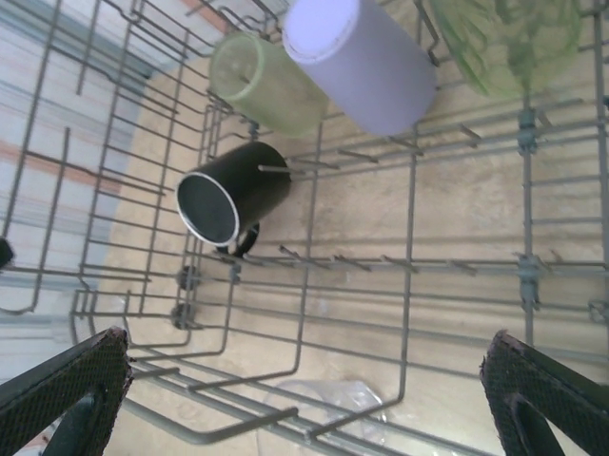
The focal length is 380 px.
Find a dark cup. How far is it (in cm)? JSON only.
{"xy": [225, 195], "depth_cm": 35.1}
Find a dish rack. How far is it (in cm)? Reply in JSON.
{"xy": [278, 311], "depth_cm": 43.5}
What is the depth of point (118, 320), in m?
0.65
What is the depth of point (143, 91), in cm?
81.5
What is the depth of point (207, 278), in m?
0.50
